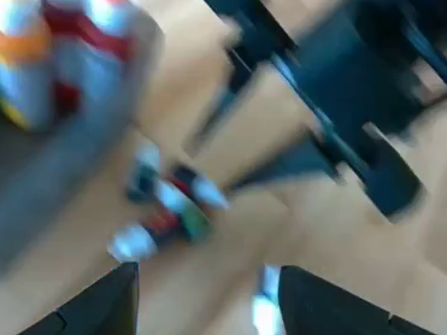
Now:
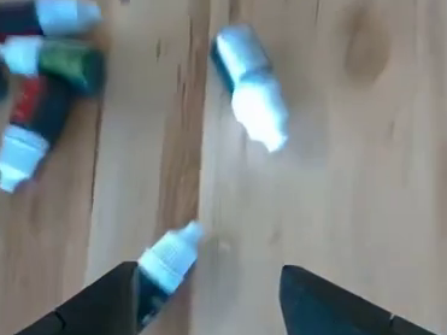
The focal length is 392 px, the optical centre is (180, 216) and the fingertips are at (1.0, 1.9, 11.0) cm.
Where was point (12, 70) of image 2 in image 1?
[160, 198]
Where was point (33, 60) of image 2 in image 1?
[176, 204]
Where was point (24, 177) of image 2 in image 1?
[127, 254]
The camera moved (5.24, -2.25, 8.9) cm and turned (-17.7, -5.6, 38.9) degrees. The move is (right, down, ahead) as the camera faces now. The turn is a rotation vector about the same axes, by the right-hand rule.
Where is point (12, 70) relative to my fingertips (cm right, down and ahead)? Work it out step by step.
Match in image 1: (160, 198)
Lens distortion: small
Without the rotation = (160, 198) rotated by (17.7, 5.6, -38.9) degrees = (147, 86)
Parallax in x = 147 - 12 = 135 px
Pixels from centre = 147 - 180 = -33 px
Depth = (focal length * move right - pixels from centre * move ahead) / parallax = (392 * 5.24 - (-33) * 8.9) / 135 = (2054.08 - (-293.7)) / 135 = 2347.78 / 135 = 17.4 cm
Right of the camera = (x - centre x) * depth / focal length = (12 - 180) * 17.4 / 392 = -7.5 cm
Down from the camera = (y - centre y) * depth / focal length = (70 - 216) * 17.4 / 392 = -6.5 cm
From the fingertips = (right, down, depth) - fingertips = (-7.5, -6.5, 17.4) - (1.0, 1.9, 11.0) = (-8.5, -8.4, 6.4) cm
Between the fingers? no
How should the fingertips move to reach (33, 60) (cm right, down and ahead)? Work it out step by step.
Match in image 1: (176, 204)
Lens distortion: small
Without the rotation = (176, 204) rotated by (17.7, 5.6, -38.9) degrees = (164, 80)
Parallax in x = 164 - 33 = 131 px
Pixels from centre = 164 - 180 = -16 px
Depth = (focal length * move right - pixels from centre * move ahead) / parallax = (392 * 5.24 - (-16) * 8.9) / 131 = (2054.08 - (-142.4)) / 131 = 2196.48 / 131 = 16.8 cm
Right of the camera = (x - centre x) * depth / focal length = (33 - 180) * 16.8 / 392 = -6.3 cm
Down from the camera = (y - centre y) * depth / focal length = (60 - 216) * 16.8 / 392 = -6.7 cm
From the fingertips = (right, down, depth) - fingertips = (-6.3, -6.7, 16.8) - (1.0, 1.9, 11.0) = (-7.3, -8.6, 5.8) cm
Between the fingers? no
